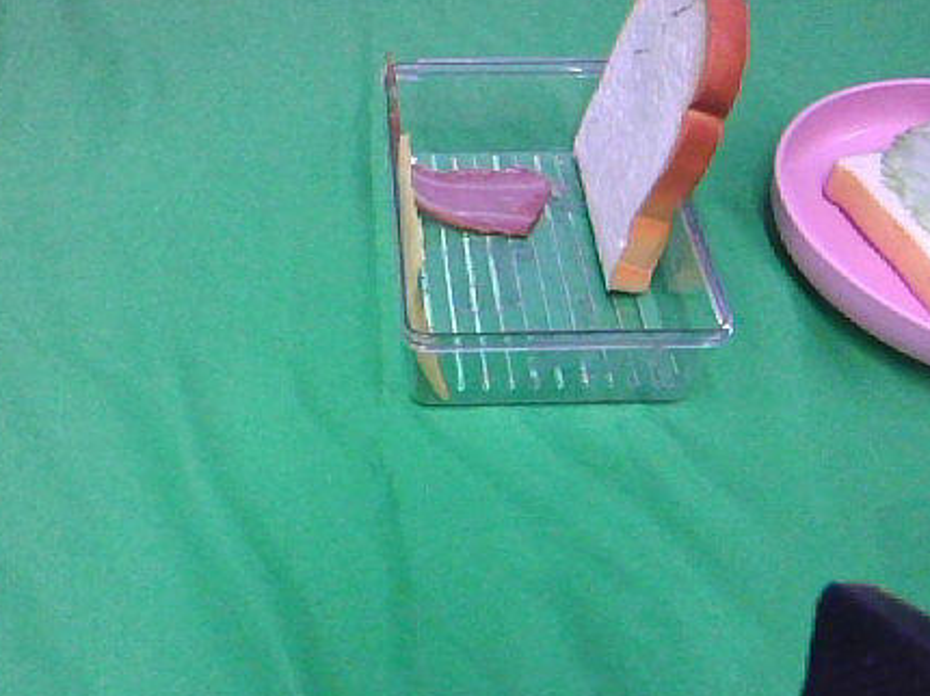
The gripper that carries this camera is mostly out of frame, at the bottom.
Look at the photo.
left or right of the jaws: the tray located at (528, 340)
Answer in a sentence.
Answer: To reach the tray located at (528, 340), the hand has to go right.
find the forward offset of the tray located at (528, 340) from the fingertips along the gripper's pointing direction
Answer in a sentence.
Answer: Counting only the direction the gripper points, the tray located at (528, 340) is ahead of the jaw tips by 0.301 m.
